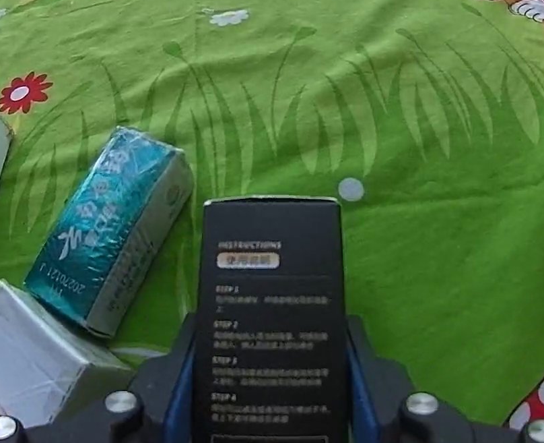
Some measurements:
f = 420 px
From the camera, how far is the teal foil-wrapped box located at (113,235), in cm? Leave out the unit. 12.9
Can you tell me whether the tall black printed carton located at (269,357) or the spot at pixel (475,232) is closer to the camera? tall black printed carton located at (269,357)
Tell me the distance from the viewpoint to the spot at pixel (445,196). [cm] Leave out the unit. 15.6
What distance separates the spot at pixel (536,413) from the camera, in cm? Leave out the unit. 11.8
Looking at this photo, what's the depth of the spot at pixel (479,105), in cm? Leave out the unit. 17.5
